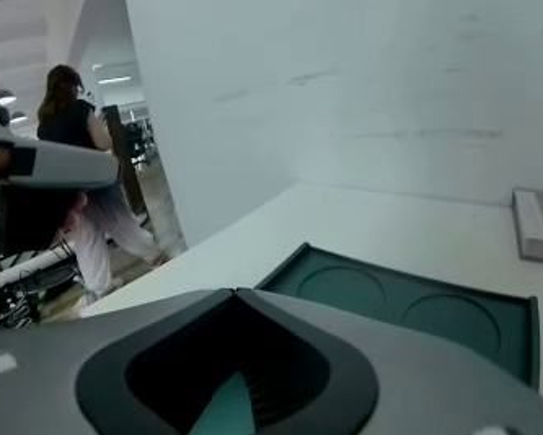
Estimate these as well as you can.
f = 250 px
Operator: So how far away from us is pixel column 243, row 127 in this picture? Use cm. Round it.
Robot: 73 cm
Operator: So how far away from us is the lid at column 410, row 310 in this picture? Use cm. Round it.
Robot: 20 cm
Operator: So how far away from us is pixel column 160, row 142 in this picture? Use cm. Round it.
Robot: 117 cm
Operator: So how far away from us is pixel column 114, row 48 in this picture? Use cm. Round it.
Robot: 303 cm
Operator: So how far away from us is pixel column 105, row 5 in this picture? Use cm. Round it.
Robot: 122 cm
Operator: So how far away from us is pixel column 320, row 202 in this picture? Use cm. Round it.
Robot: 56 cm
